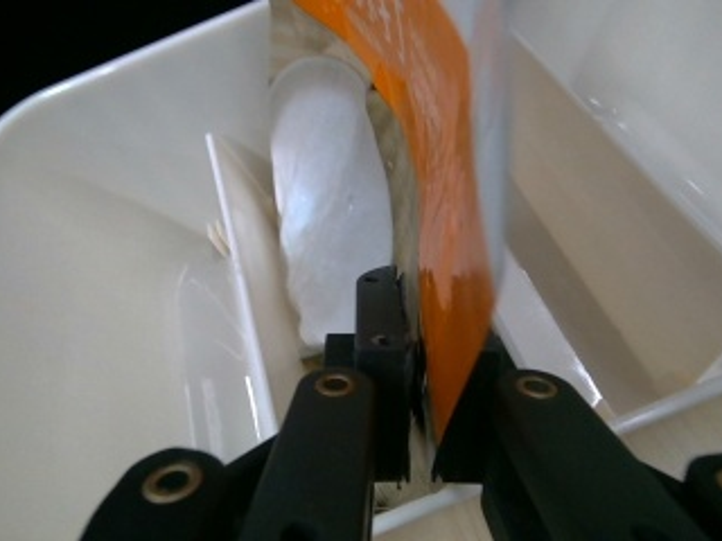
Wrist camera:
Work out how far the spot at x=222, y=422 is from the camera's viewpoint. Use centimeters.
about 18.2 centimeters
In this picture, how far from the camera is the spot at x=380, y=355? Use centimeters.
about 7.5 centimeters
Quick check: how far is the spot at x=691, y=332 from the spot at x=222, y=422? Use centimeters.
about 15.4 centimeters
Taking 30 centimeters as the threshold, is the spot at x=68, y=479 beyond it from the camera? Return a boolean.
false
